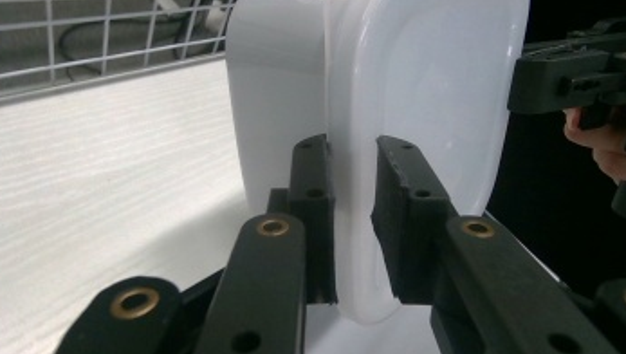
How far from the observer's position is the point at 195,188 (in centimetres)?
42.2

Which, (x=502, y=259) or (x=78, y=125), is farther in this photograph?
(x=78, y=125)

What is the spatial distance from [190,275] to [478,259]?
0.338m

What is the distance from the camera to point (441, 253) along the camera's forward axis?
0.241ft

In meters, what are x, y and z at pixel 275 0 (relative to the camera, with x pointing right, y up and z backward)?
(-0.014, 0.066, -0.146)

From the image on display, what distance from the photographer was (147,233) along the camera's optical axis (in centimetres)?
37.0

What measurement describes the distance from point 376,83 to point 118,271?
312 millimetres

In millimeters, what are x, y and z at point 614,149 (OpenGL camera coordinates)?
(170, 16, -213)

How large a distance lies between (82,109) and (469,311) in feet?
1.558

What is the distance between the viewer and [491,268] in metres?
0.060

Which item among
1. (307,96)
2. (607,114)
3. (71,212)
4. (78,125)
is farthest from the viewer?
(78,125)

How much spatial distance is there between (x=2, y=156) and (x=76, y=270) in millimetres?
138

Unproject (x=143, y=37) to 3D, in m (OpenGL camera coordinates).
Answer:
(-0.236, 0.195, -0.555)

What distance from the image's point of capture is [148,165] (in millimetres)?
419

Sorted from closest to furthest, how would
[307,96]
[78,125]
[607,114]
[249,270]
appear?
1. [249,270]
2. [307,96]
3. [607,114]
4. [78,125]

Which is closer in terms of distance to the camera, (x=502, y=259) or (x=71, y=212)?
(x=502, y=259)

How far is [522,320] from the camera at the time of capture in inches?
1.96

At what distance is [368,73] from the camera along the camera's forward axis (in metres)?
0.108

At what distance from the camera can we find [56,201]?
35.7 centimetres

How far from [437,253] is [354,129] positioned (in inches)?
1.84

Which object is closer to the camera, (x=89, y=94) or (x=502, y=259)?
(x=502, y=259)

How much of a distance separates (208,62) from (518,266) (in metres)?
0.560

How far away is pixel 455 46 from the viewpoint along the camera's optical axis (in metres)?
0.158
